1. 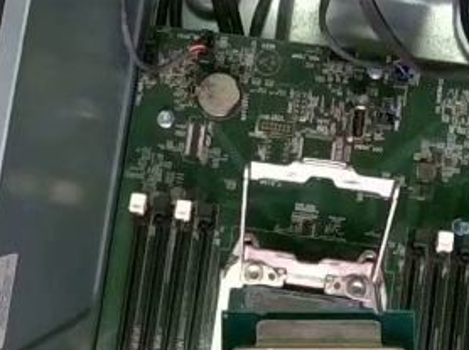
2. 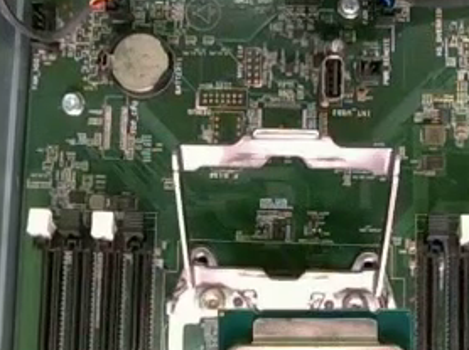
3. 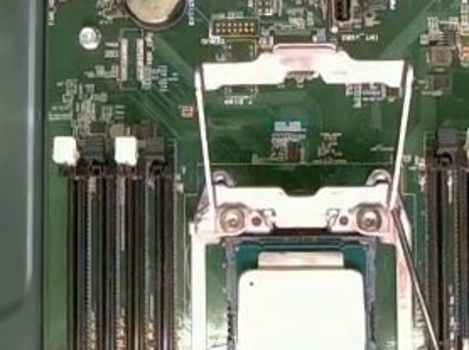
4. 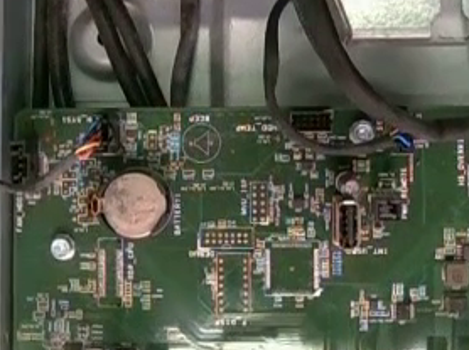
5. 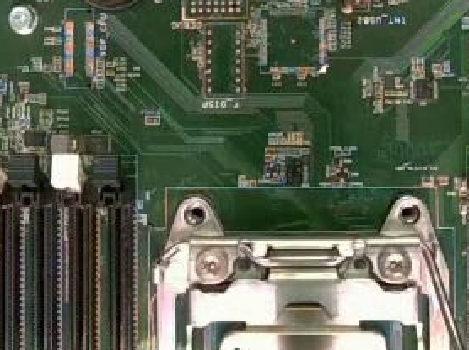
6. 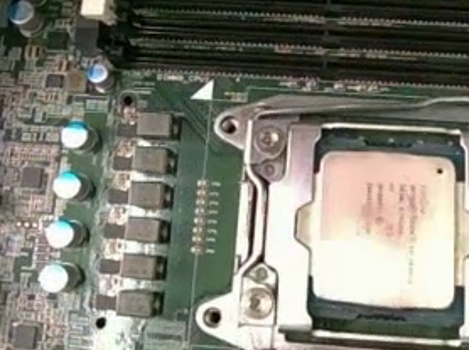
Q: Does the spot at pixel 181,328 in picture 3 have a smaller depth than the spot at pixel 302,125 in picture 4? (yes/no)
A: No.
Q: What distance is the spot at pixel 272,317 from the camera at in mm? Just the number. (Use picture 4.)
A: 213
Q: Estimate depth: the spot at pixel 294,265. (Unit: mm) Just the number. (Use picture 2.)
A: 225
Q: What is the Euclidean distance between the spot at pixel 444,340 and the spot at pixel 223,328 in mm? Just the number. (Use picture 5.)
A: 57
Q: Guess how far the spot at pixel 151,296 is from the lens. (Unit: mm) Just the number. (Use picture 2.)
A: 228
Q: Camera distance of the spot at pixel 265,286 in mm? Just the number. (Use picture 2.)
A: 218
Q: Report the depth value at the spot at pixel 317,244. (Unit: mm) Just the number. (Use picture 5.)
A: 171
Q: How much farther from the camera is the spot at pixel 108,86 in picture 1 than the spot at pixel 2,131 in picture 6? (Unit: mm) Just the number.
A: 76
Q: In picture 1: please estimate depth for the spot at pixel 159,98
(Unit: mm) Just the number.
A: 317
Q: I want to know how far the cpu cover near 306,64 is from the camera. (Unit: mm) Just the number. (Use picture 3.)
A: 227
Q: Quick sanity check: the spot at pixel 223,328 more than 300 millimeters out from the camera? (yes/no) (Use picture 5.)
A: No.
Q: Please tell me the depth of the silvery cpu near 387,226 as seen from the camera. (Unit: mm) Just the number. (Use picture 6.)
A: 184
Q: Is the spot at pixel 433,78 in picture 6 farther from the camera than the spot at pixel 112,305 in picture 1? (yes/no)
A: No.
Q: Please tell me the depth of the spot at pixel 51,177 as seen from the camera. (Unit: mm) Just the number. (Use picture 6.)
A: 205
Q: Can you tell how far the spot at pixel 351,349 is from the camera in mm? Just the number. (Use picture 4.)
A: 212
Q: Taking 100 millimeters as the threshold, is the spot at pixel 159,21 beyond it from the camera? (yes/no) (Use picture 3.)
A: Yes.
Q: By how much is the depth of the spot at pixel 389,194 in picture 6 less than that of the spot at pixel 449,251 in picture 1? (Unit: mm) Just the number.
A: 106
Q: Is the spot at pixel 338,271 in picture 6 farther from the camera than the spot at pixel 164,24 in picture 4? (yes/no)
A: No.
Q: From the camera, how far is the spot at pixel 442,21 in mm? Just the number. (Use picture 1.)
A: 317
